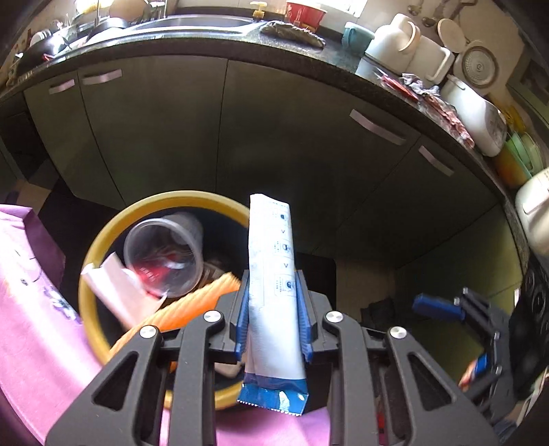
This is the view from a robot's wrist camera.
- Need depth of the cluttered black counter @ column 343, row 61 from the camera. Measure in cm. Format: JSON
- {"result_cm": 30.3}
- From the camera, how far is the spot at column 380, row 268, in cm? Format: JSON
- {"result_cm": 99.2}
- From this vantage point, how far off is the spot at column 243, row 326, in cm? Format: JSON
- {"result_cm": 8.1}
- Report the depth value at the spot at column 317, row 210. Measure in cm. Format: JSON
- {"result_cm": 60.7}
- From where the camera is, is the spot at column 333, row 216 the more distant one compared to the spot at column 172, row 125? Format: JSON
- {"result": true}
- Camera distance of the spot at column 101, row 226, in cm? Format: JSON
- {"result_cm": 71.1}
